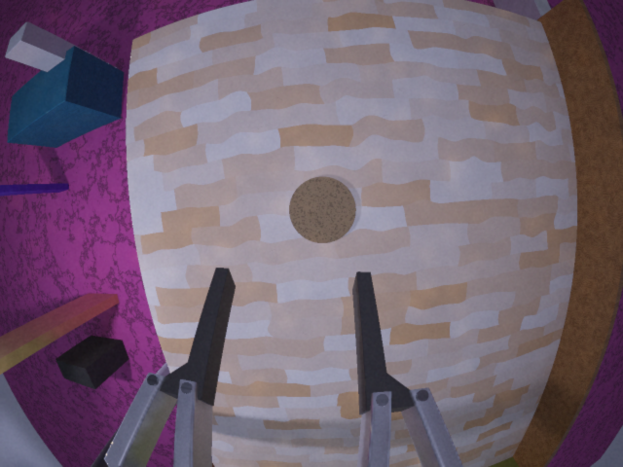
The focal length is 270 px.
Sideways distance, fingertips to the coaster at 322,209? In centimeters, please. 2 cm to the right
Looking at the image, is point 437,151 situated on the gripper's left or right? right
What is the distance between the camera and the coaster? In centimeters, please. approximately 39 cm
Along the tool's pointing axis, how far past the tip is point 309,38? In centimeters, please. approximately 40 cm
Is point 297,135 within a radius of 20 cm around the gripper fingertips? no
In the approach direction, what's the distance between the fingertips and point 437,151? In centimeters, please. approximately 28 cm
